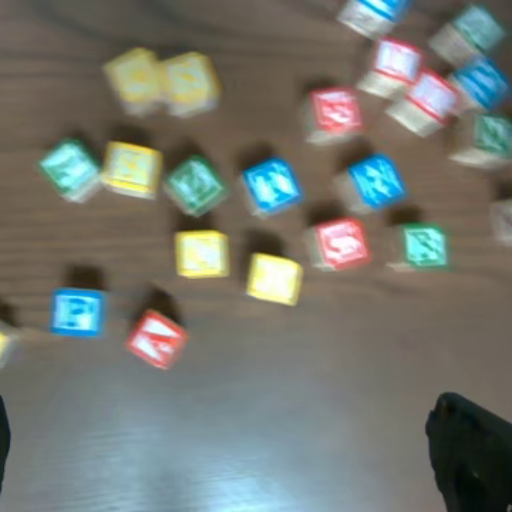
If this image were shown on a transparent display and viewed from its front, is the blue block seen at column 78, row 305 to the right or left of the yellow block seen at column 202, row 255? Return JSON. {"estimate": "left"}
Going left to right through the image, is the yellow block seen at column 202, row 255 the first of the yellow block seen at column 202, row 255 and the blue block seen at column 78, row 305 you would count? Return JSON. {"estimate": "no"}
